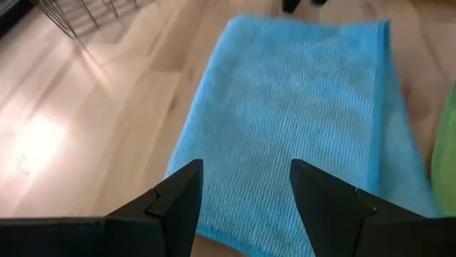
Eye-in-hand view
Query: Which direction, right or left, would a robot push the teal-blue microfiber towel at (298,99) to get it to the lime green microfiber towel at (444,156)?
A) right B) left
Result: A
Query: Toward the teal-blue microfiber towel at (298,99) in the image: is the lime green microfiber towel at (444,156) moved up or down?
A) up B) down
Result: A
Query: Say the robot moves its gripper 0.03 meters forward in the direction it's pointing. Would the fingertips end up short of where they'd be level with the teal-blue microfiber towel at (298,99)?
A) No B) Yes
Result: B
